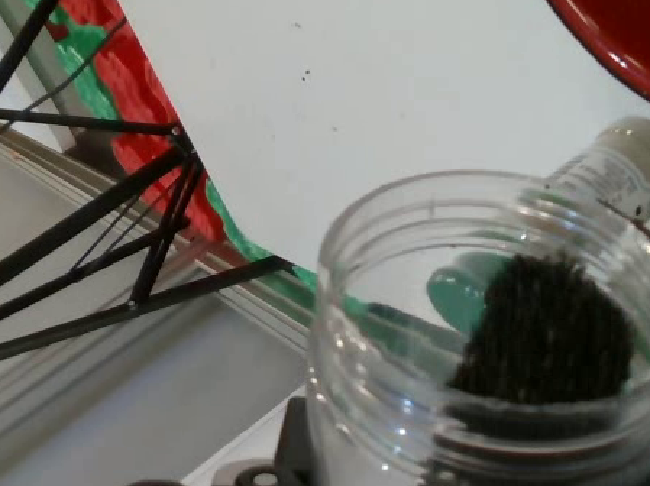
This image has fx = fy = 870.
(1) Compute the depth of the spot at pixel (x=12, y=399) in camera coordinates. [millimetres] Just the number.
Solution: 1046
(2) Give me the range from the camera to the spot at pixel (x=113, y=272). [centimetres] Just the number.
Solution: 129.4
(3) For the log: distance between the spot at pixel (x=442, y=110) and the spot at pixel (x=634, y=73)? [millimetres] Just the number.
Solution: 200
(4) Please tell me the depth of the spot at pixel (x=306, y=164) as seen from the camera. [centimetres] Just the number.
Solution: 61.5
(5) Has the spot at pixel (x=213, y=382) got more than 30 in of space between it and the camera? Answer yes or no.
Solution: Yes
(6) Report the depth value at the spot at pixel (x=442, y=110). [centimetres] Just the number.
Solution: 44.2
